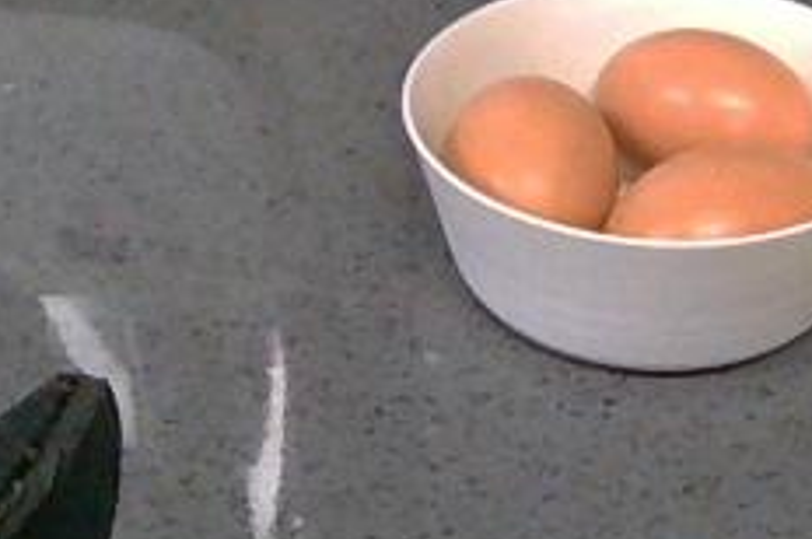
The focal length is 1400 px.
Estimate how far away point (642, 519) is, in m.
0.276
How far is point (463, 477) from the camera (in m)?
0.285
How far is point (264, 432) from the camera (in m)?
0.296
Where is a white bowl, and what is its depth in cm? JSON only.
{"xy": [617, 302], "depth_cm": 29.1}
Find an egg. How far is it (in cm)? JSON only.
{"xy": [530, 145], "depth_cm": 31.4}
